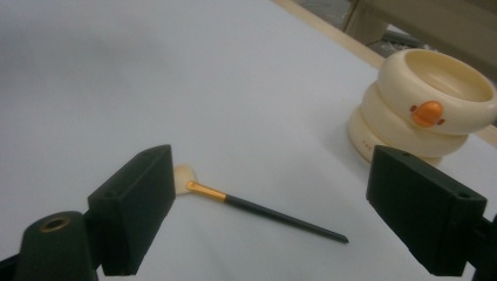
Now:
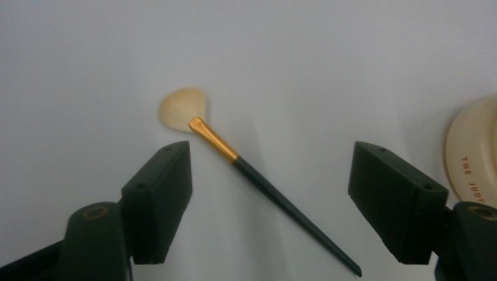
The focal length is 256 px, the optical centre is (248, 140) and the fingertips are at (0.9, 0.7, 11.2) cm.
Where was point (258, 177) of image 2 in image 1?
[246, 203]
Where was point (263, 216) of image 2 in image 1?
[257, 228]
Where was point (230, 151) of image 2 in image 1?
[219, 193]
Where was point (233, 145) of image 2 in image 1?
[222, 190]
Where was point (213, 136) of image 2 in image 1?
[205, 188]
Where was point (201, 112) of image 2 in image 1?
[191, 178]
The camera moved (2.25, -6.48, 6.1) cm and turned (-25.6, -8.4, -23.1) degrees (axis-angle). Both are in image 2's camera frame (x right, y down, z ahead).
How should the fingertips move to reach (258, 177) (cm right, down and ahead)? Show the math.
Match in image 1: (246, 203)
Lens distortion: small
Corrected for the turn = (246, 203) rotated by (25.6, 8.4, 23.1) degrees = (282, 91)
Disparity in y = 91 − 177 = -86 px
Pixels from centre = 91 − 140 = -49 px
Depth = (focal length × move down − pixels from centre × move ahead) / disparity = (256 × (-6.48) − (-49) × 6.1) / (-86) = (-1658.88 − (-298.9)) / (-86) = -1359.98 / (-86) = 15.8 cm
Right of the camera = (x − centre x) × depth / focal length = (258 − 248) × 15.8 / 256 = 0.6 cm
Down from the camera = (y − centre y) × depth / focal length = (177 − 140) × 15.8 / 256 = 2.3 cm
From the fingertips = (right, down, depth) − fingertips = (0.6, 2.3, 15.8) − (0.9, 0.7, 11.2) = (-0.3, 1.6, 4.6) cm
Is that point where the fingertips would close? no
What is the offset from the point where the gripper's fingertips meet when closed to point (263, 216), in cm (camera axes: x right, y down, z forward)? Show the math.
Match in image 1: (257, 228)
Lens distortion: small
Corrected for the turn = (257, 228) rotated by (25.6, 8.4, 23.1) degrees = (282, 117)
Disparity in y = 117 − 216 = -99 px
Pixels from centre = 117 − 140 = -23 px
Depth = (focal length × move down − pixels from centre × move ahead) / disparity = (256 × (-6.48) − (-23) × 6.1) / (-99) = (-1658.88 − (-140.3)) / (-99) = -1518.58 / (-99) = 15.3 cm
Right of the camera = (x − centre x) × depth / focal length = (263 − 248) × 15.3 / 256 = 0.9 cm
Down from the camera = (y − centre y) × depth / focal length = (216 − 140) × 15.3 / 256 = 4.5 cm
From the fingertips = (right, down, depth) − fingertips = (0.9, 4.5, 15.3) − (0.9, 0.7, 11.2) = (0.0, 3.8, 4.1) cm
Is that point where the fingertips would close? no
